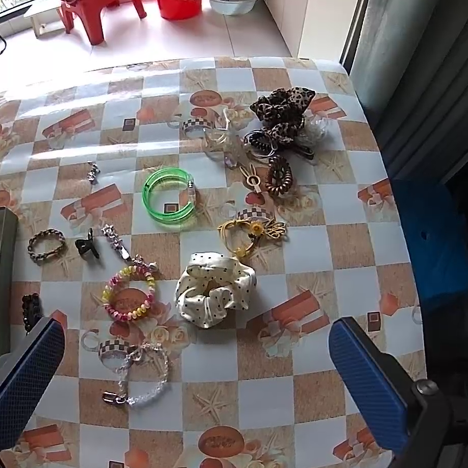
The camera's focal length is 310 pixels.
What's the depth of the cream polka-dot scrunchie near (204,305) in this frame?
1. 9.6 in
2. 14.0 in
2

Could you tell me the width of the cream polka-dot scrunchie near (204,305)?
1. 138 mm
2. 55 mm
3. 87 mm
3

